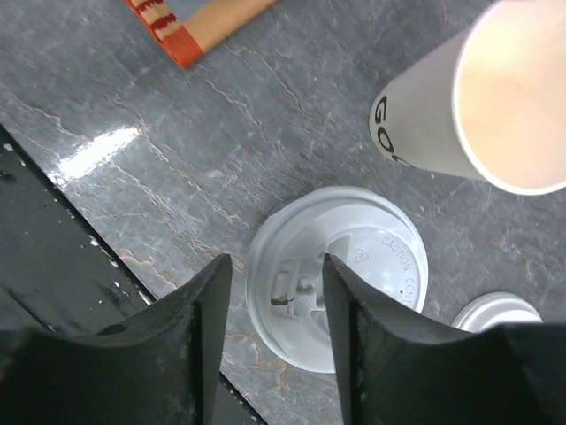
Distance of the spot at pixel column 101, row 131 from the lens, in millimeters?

about 219 mm

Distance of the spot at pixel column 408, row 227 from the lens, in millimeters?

about 157 mm

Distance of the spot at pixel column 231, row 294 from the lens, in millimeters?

about 250 mm

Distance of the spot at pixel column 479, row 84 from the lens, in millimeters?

about 219 mm

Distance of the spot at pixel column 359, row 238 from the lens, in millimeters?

about 153 mm

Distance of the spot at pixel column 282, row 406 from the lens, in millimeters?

about 270 mm

